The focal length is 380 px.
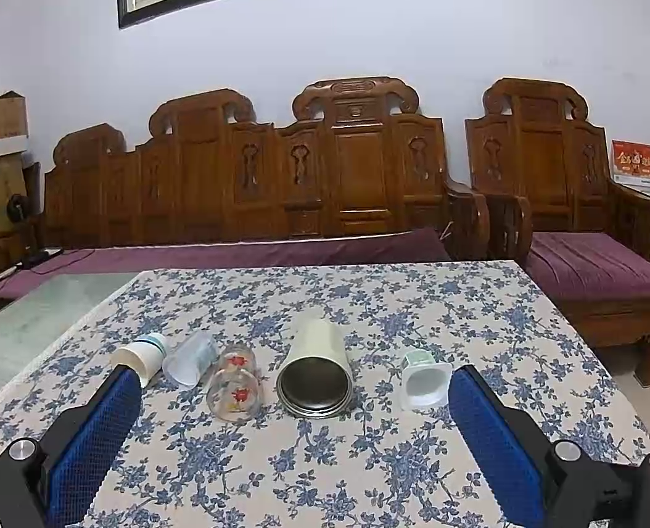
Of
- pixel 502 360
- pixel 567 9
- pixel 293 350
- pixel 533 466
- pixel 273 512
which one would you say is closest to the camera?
pixel 533 466

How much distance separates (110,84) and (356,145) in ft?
4.298

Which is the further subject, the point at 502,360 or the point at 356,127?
the point at 356,127

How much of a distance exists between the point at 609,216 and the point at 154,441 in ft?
5.896

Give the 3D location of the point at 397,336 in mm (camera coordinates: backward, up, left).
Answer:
(-610, -118, -120)

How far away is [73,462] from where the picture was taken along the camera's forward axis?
0.208ft

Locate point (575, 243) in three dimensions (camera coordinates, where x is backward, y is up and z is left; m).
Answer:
(-1.200, 0.076, -0.943)

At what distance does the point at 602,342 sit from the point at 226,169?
158.8cm

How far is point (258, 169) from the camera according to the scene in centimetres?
157.3

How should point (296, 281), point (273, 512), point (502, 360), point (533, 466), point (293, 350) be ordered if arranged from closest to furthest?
point (533, 466)
point (273, 512)
point (293, 350)
point (502, 360)
point (296, 281)

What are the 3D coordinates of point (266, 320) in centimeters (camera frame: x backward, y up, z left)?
(-69.0, -10.4, 10.7)

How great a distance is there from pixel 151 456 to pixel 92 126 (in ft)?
6.278

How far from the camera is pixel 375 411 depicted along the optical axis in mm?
446

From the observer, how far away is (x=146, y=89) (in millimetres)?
1571

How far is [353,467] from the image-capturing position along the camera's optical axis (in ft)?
1.198

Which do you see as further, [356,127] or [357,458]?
[356,127]

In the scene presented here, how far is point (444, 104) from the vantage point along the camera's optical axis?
4.749ft

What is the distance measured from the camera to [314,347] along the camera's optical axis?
444mm

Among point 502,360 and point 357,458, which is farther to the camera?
point 502,360

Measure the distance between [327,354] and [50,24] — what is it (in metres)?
2.434

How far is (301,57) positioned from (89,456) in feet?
5.486

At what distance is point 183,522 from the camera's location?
29.4 centimetres

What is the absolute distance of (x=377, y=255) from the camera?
1.294 m
